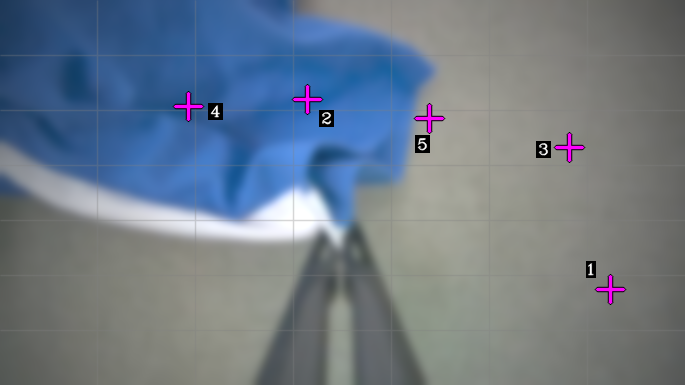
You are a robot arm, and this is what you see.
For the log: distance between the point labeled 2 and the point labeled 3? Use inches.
5.9 in
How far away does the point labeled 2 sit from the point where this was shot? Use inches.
5.7 in
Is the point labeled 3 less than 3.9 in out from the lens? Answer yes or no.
no
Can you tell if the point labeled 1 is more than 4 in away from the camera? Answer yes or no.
yes
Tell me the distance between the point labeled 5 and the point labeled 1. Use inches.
5.1 in
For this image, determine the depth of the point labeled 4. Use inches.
5.6 in
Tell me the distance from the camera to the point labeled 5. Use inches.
5.8 in
